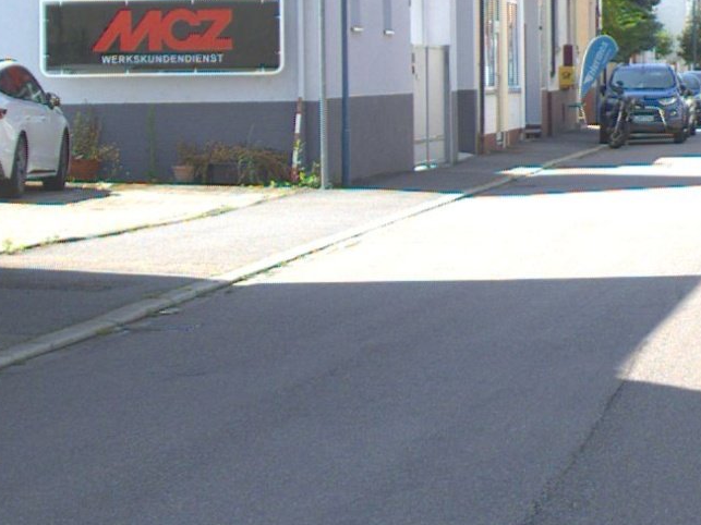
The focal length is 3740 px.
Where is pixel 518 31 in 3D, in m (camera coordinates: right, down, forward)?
(3.06, -4.19, 67.96)

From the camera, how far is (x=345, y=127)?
47.2 metres

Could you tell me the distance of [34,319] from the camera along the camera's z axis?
76.3 feet

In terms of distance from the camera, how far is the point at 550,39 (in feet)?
245

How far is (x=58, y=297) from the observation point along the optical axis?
25.1 meters

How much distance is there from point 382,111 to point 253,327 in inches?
976

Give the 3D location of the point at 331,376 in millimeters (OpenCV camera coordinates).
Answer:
(-94, 579, 19172)

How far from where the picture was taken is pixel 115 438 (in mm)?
16134

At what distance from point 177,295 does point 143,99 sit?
22146 mm

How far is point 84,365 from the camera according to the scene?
20388mm

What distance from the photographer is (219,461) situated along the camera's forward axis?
15046mm

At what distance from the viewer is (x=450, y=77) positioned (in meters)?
56.4

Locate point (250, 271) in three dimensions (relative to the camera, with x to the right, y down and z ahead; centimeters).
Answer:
(-76, 6, 2850)

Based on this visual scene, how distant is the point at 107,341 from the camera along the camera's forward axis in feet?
73.2
